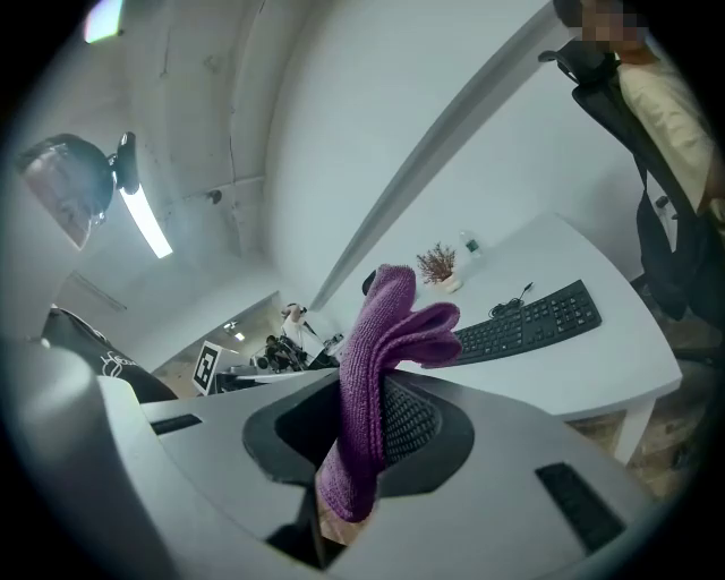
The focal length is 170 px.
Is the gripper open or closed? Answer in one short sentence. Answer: The gripper is closed on the item it is holding.
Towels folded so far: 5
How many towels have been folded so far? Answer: 5 towels
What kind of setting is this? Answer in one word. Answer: Office
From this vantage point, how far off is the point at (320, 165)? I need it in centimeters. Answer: around 134 centimetres
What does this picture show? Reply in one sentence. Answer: A gripper holds a folded purple cloth near a white desk with a black keyboard, in a white-walled room with people nearby.
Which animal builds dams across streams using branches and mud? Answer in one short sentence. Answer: Beavers build dams across streams.
